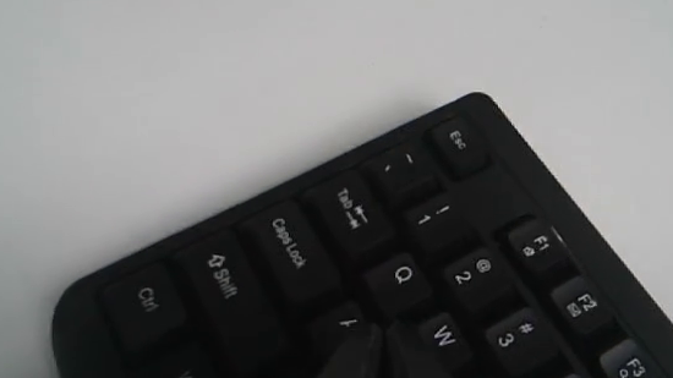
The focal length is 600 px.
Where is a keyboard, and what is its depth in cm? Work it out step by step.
Position in the image: (439, 228)
Opposite edges: (55, 313), (668, 320)
Span in pixels = √((668 − 55)² + (320 − 313)²) = 613 px
Physical span ≈ 15.7 cm
Distance from the camera = focal length × physical span / span in pixels = 600 × 15.7 / 613 = 15.4 cm
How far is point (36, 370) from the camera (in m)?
0.160
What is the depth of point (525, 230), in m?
0.163
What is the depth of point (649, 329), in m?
0.155
